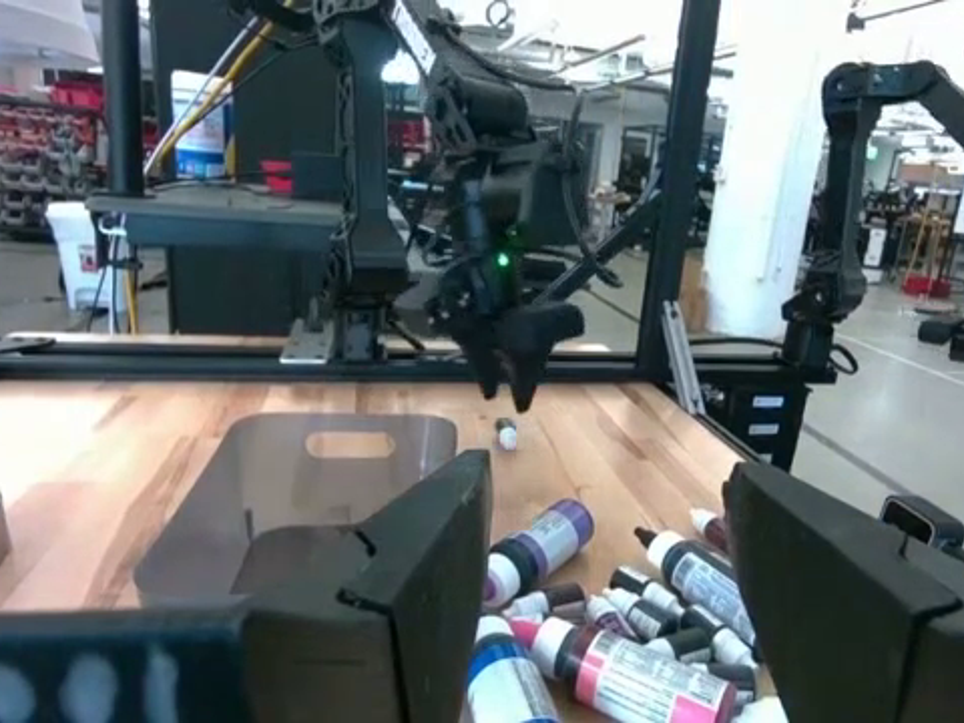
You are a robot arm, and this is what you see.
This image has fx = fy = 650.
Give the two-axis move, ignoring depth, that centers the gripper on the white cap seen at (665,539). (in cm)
right by 6.2 and down by 19.5
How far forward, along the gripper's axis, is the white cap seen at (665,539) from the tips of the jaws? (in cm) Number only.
26.5
